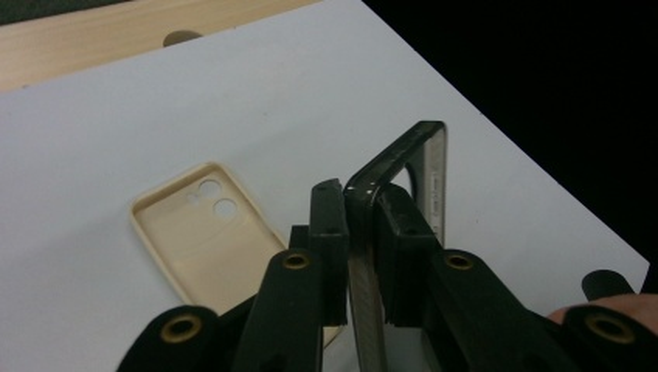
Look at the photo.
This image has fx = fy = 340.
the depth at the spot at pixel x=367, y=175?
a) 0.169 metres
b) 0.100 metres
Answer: b
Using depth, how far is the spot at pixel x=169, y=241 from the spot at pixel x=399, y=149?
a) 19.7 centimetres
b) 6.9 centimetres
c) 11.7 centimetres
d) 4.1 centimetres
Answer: a
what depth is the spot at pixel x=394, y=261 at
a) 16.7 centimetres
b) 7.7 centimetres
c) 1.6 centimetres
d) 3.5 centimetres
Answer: b
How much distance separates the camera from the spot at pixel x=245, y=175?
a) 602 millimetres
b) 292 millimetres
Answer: b
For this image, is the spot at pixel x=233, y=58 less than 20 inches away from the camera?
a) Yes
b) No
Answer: a
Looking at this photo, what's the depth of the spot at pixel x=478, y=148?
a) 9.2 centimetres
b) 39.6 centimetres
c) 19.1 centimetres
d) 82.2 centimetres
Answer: b
